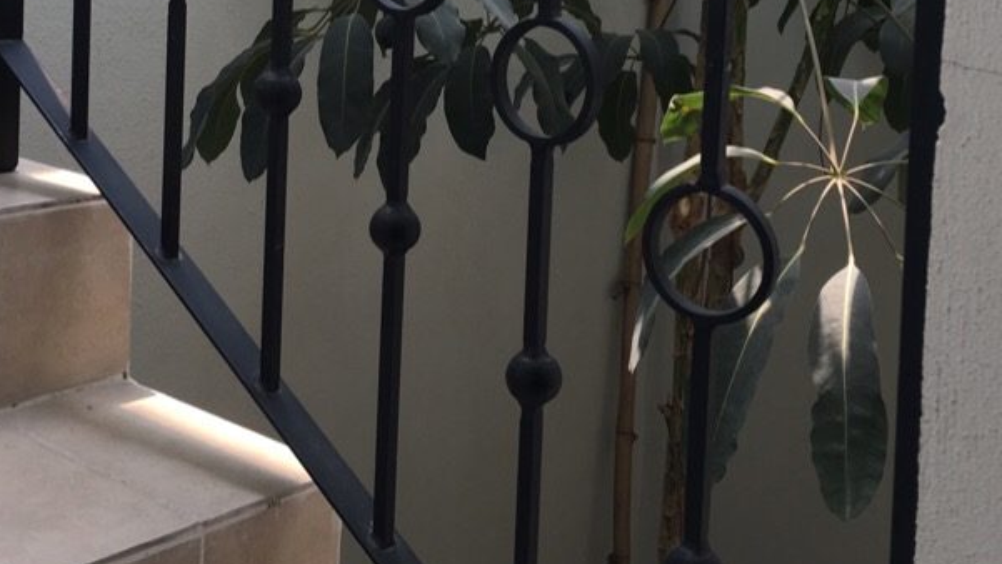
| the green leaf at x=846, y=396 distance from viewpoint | 1940 millimetres |
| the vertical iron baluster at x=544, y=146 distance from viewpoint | 1846 millimetres |
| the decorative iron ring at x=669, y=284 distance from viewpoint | 1769 millimetres |
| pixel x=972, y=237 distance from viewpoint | 1545 millimetres |
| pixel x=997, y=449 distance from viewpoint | 1539 millimetres |
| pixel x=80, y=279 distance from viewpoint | 2248 millimetres |
